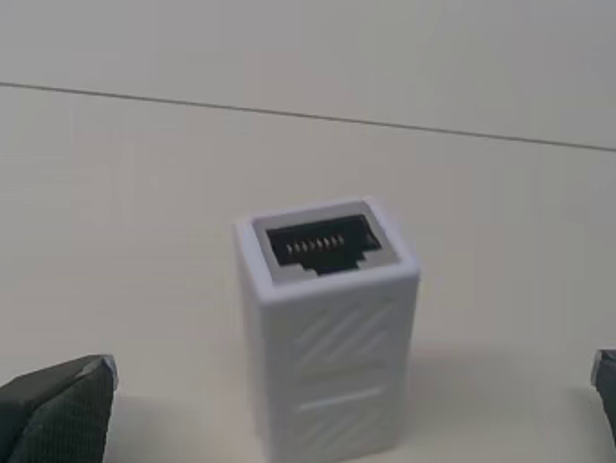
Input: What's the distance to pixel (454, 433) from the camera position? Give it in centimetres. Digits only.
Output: 10.1
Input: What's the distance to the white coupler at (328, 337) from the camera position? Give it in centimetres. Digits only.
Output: 8.5
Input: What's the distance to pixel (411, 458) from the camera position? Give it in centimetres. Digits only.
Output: 9.8
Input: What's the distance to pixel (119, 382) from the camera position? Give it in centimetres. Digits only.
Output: 10.6
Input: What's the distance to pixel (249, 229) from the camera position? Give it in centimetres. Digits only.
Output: 8.8
